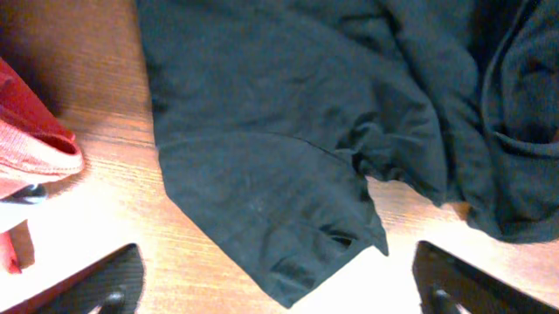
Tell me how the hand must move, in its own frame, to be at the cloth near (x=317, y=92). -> right 1.1 in, up 0.9 in, forward 5.4 in
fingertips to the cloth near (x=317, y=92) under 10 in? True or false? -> true
